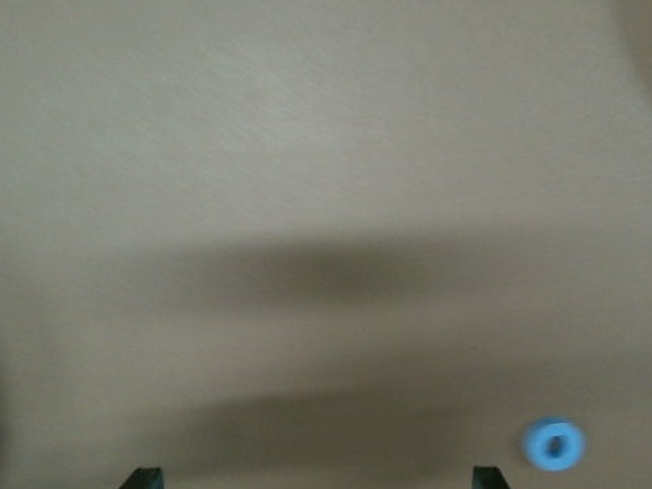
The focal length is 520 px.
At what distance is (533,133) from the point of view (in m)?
0.23

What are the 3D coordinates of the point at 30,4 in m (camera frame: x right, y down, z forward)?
(-0.115, -0.093, 0.216)

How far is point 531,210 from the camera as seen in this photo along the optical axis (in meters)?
0.23

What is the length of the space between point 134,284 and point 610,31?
233mm

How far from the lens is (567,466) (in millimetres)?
238

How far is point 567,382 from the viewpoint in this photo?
240 millimetres

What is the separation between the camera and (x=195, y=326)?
23.0 cm

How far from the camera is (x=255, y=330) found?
23.1cm

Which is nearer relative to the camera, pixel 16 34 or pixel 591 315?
pixel 16 34

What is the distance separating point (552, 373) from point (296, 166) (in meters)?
0.15

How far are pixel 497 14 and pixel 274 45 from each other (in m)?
0.10

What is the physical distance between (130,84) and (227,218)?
6.6 centimetres

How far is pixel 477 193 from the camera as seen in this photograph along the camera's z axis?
230 mm

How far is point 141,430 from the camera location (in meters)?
0.23

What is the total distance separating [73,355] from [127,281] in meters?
0.04

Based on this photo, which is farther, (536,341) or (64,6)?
(536,341)

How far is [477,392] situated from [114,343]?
165 millimetres

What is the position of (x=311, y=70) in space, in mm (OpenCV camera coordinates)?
(-6, -72, 223)

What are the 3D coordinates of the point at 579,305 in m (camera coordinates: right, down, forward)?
(0.119, 0.029, 0.237)

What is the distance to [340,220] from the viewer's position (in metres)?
0.23
